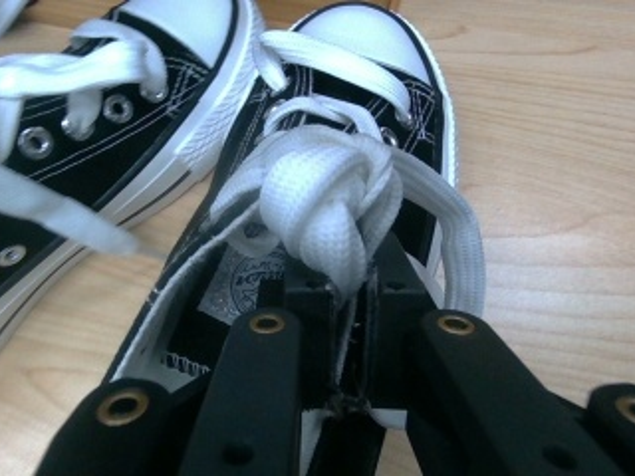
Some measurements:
lens-to-pixel <296, 336> distance: 70 millimetres
depth diff pixel <475, 119> - pixel <60, 264>: 43 millimetres
line length pixel <475, 119> to pixel <221, 135>: 119 millimetres
pixel <24, 96> depth value: 125 millimetres
pixel <221, 135> distance from viewpoint: 181 millimetres
more distant of pixel <114, 171> / pixel <437, 401>: pixel <114, 171>
